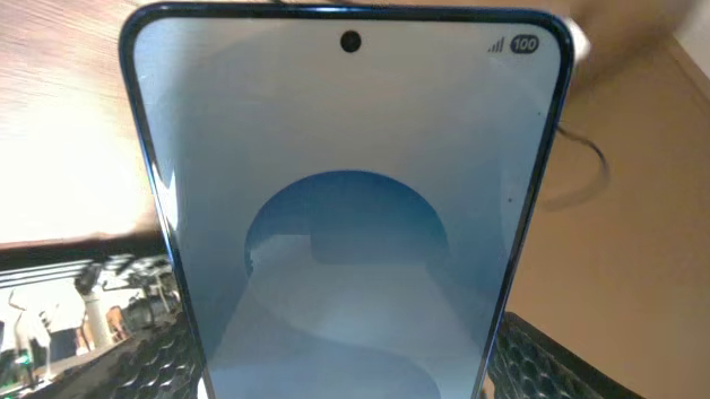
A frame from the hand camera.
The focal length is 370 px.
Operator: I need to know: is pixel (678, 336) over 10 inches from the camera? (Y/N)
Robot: Y
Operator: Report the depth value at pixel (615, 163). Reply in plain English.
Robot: The camera is separated from pixel (615, 163) by 28.8 inches.
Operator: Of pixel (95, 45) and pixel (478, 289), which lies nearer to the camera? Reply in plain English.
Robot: In this photo, of pixel (95, 45) and pixel (478, 289), the one closer to the camera is pixel (478, 289).
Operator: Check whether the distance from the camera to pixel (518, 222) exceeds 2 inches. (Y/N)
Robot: Y
